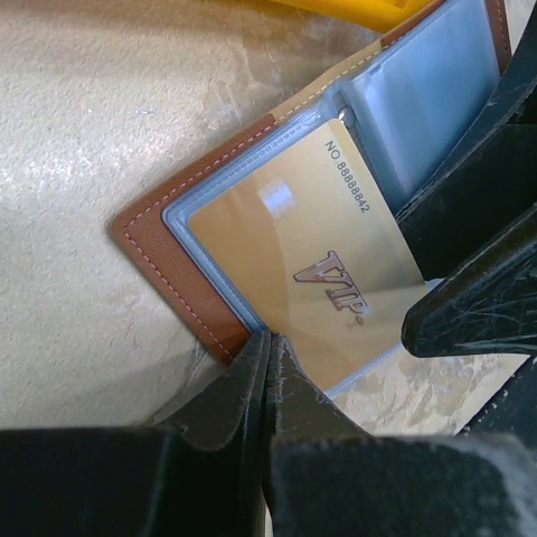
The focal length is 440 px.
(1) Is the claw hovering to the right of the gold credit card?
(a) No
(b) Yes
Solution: a
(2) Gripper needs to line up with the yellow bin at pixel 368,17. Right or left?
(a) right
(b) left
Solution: a
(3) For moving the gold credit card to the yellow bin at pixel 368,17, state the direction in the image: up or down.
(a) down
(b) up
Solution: b
